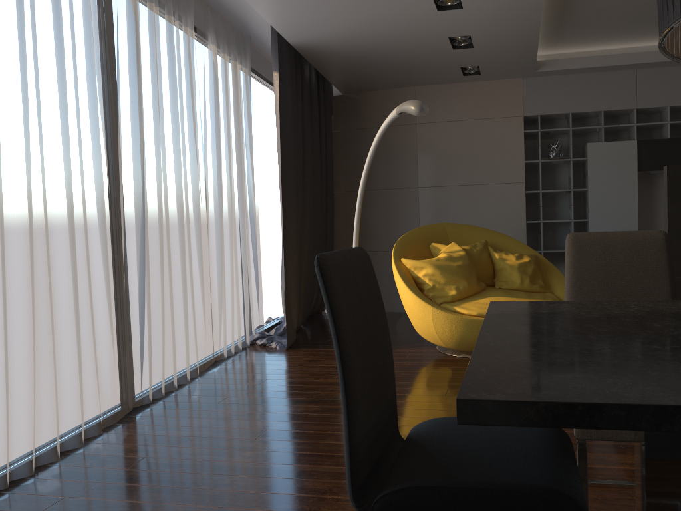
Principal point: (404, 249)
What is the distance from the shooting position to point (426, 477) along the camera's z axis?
1.24m

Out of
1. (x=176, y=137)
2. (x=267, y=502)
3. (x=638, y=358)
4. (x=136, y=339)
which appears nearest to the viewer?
(x=638, y=358)

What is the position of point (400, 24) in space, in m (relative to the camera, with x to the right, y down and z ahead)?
(-0.03, -1.69, 4.38)

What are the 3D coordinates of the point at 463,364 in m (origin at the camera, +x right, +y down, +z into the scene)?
(0.42, 0.81, 4.14)

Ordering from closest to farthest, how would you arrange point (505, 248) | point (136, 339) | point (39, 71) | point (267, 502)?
point (267, 502) → point (39, 71) → point (136, 339) → point (505, 248)

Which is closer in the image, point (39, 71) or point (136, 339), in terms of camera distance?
point (39, 71)

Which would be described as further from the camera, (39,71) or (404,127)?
(404,127)

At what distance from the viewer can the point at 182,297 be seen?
12.6 ft

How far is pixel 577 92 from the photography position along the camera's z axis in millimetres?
6081

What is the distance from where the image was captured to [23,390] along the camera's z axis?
2451 millimetres

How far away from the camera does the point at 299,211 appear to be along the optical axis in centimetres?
545

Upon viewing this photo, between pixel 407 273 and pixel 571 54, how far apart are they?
3.15 metres

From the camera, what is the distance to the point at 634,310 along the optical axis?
1.63m

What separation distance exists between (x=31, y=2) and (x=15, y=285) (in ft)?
4.05

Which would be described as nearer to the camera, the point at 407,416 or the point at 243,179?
the point at 407,416

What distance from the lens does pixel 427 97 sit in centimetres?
638

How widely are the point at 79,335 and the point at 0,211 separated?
2.29ft

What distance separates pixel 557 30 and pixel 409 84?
1699 mm

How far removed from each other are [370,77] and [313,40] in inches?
52.1

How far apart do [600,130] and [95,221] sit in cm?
503

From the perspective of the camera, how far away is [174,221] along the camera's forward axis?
3.79 metres

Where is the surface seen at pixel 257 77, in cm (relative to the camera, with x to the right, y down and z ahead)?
(-142, -166, 564)

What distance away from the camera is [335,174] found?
6807 mm
